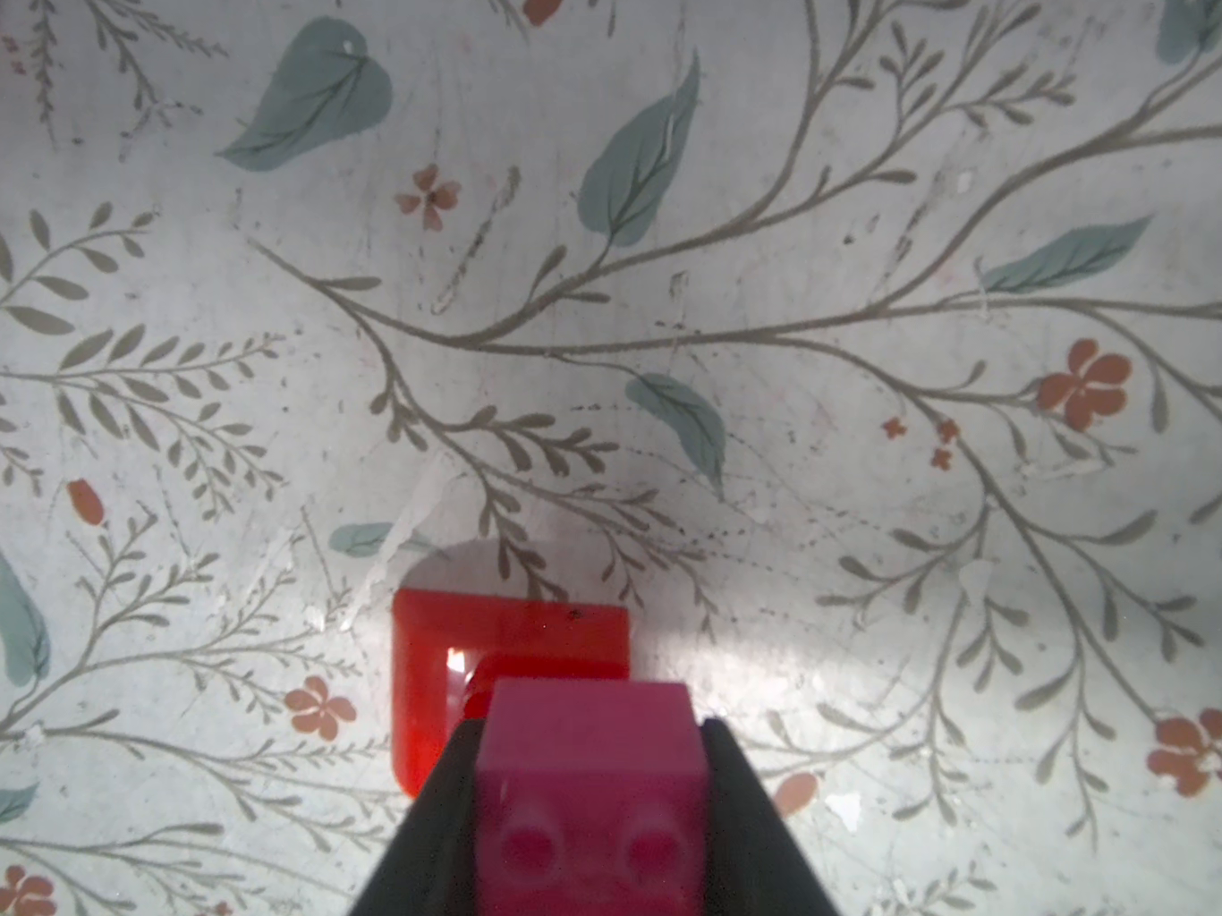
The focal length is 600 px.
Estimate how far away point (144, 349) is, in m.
0.117
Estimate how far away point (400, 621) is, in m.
0.118
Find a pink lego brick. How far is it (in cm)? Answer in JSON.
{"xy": [589, 769], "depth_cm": 7.5}
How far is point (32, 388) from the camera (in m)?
0.119
